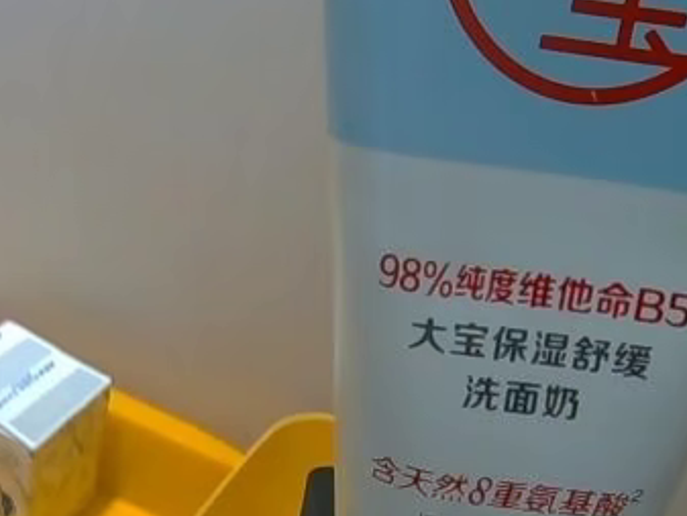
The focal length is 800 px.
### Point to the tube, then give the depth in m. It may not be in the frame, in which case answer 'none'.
(575, 243), 0.085 m

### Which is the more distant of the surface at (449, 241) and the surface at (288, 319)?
the surface at (288, 319)

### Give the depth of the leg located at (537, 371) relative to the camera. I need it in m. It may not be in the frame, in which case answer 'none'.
none

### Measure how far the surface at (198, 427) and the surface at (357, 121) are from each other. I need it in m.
0.402 m

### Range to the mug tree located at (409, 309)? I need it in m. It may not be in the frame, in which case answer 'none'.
none

